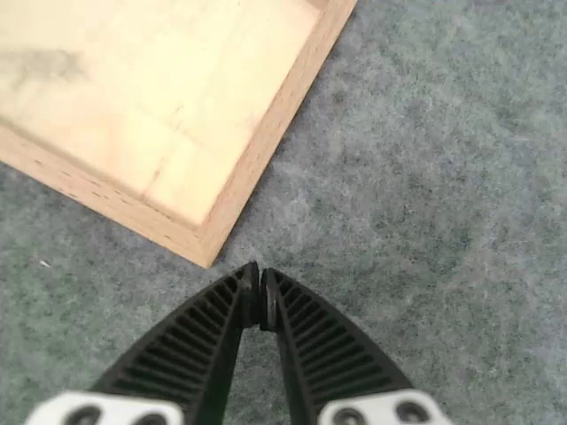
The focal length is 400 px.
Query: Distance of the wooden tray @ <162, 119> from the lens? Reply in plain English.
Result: Roughly 14.0 cm from the viewpoint.
